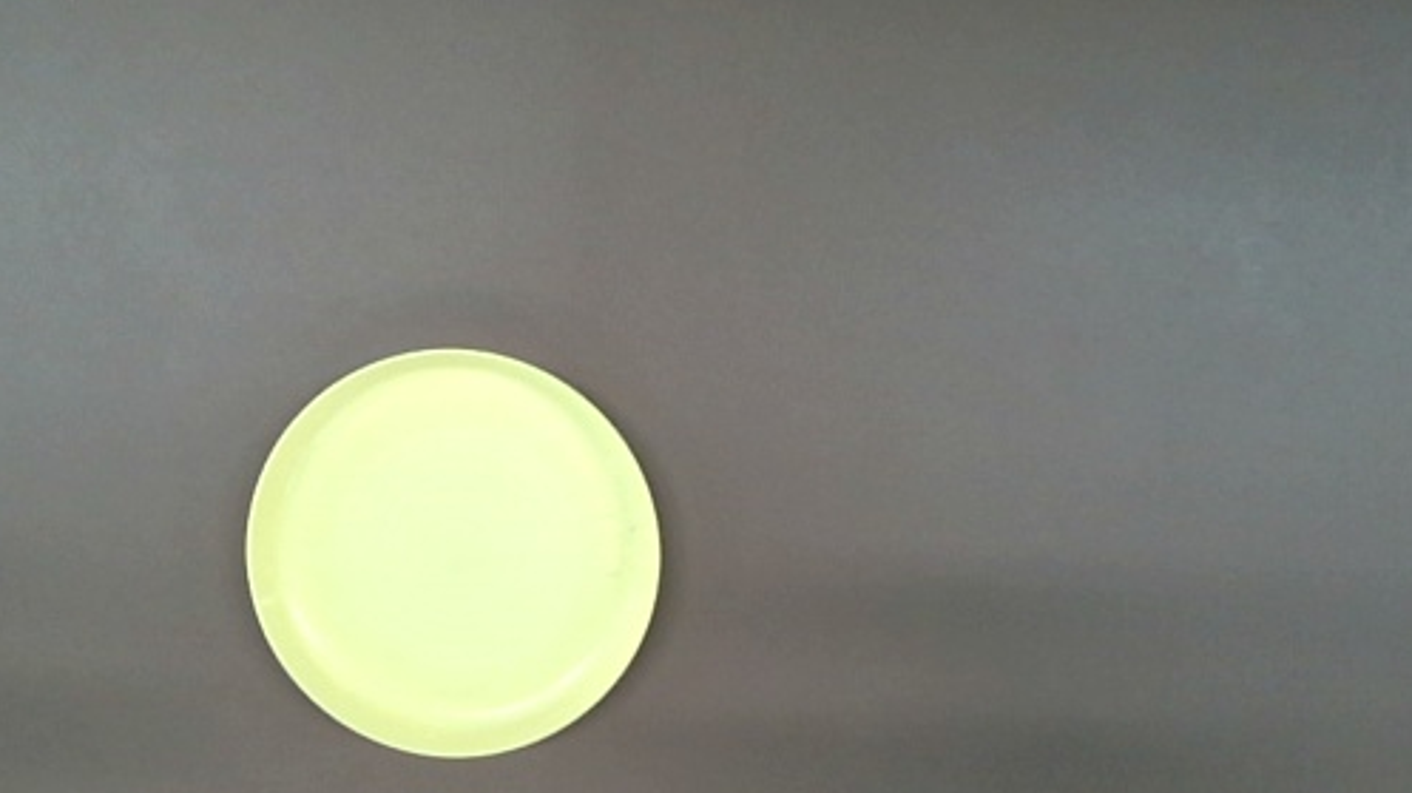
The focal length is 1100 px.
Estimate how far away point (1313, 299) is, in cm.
48.0
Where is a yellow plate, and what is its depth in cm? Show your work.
Location: (453, 527)
Edge pixels: (248, 554), (660, 554)
Size in the image = 660 - 248 = 412 px
Physical size ≈ 18.7 cm
Depth = focal length * physical size / size in the image = 1100 * 18.7 / 412 = 49.9 cm
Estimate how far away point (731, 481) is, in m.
0.50
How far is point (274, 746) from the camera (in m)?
0.53
